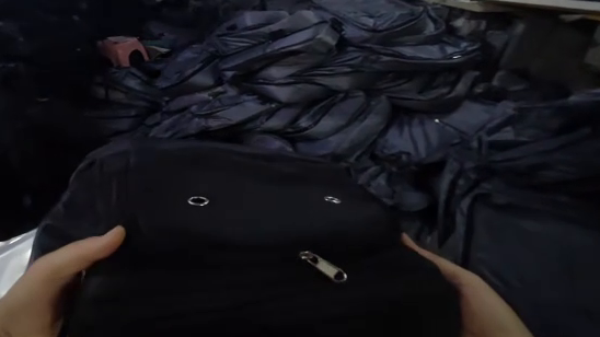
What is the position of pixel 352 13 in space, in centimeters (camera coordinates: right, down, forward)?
(21.2, -79.8, 131.4)

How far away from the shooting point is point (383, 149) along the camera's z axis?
127.7cm

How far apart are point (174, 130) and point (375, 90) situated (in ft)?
2.691

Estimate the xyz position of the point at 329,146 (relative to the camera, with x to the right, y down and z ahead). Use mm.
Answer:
(93, -101, 1223)

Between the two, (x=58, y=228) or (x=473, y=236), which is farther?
(x=473, y=236)

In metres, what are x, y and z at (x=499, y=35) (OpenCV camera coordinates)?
(1.257, -1.136, 2.389)

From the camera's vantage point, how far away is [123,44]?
205.1 cm

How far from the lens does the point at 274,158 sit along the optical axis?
13.12 inches

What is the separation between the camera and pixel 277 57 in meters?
1.263

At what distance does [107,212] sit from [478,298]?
0.932 ft

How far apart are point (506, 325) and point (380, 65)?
113.0cm

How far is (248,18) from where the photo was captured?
4.722 feet

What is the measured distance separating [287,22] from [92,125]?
99.0 centimetres

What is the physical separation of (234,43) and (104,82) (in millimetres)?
774

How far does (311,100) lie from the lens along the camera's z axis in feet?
4.331

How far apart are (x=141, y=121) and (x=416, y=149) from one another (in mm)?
1162

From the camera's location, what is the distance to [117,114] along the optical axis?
4.719 feet

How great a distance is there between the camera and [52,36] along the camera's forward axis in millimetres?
1142

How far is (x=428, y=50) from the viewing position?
50.87 inches
